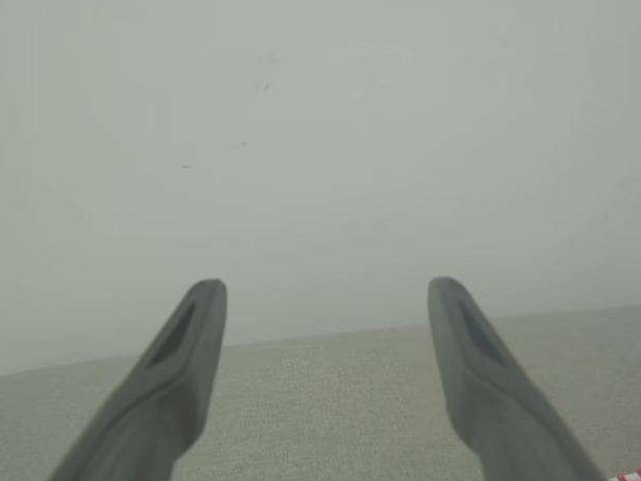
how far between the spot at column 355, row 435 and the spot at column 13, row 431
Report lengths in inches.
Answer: About 11.2 inches
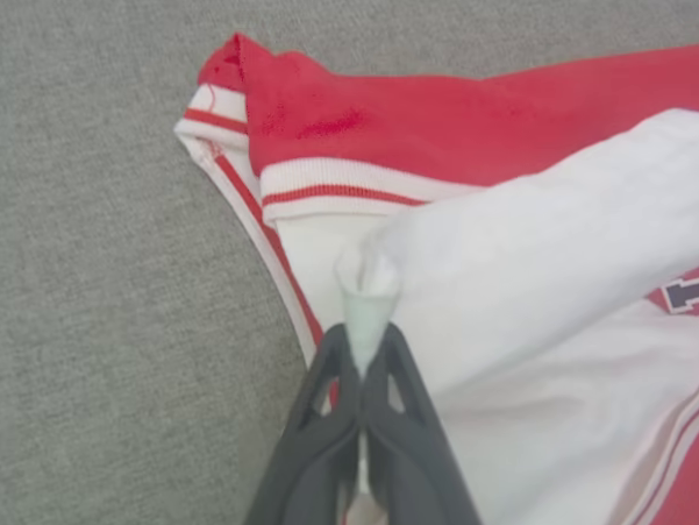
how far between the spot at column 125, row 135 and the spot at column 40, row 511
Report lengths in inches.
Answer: About 4.6 inches
